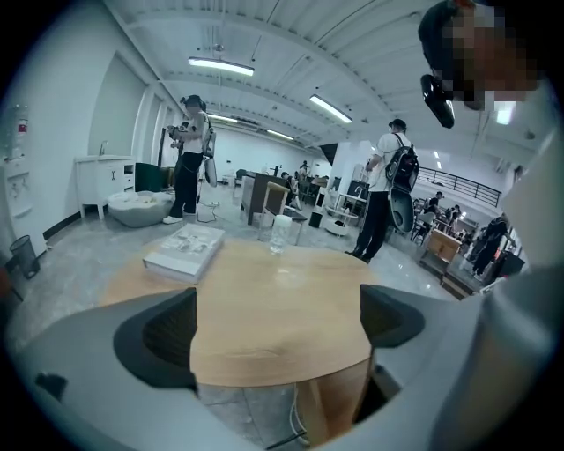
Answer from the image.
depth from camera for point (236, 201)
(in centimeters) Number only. 313.8
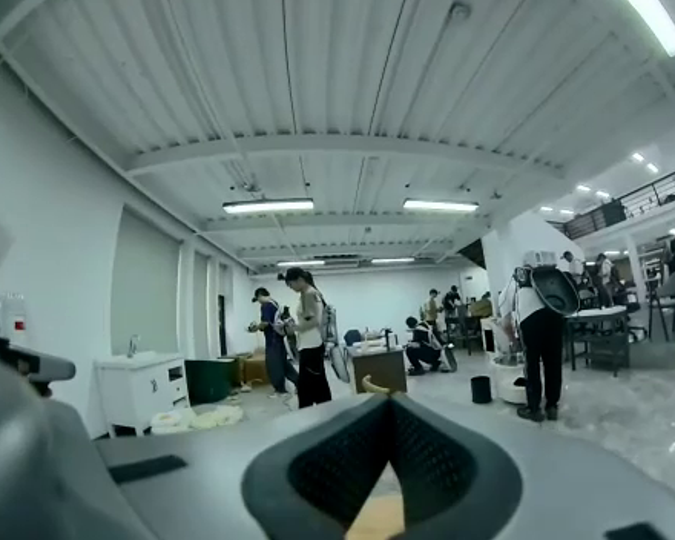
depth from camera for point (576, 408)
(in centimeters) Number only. 113.7
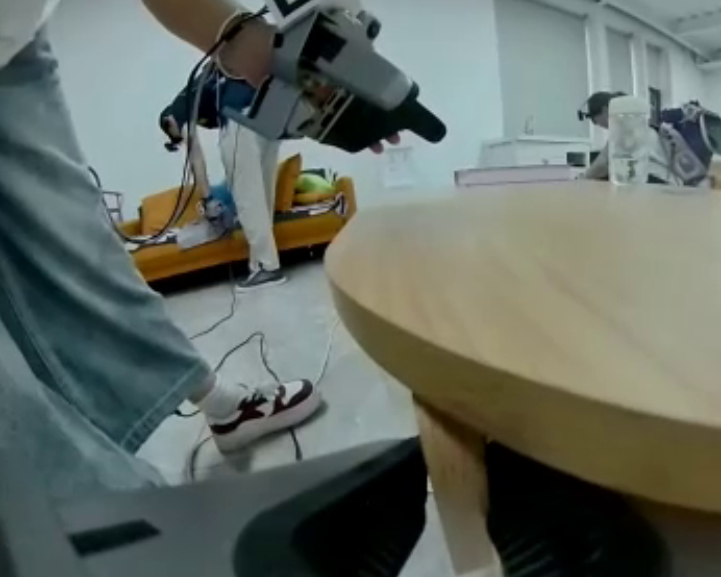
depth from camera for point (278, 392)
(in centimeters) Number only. 73.0
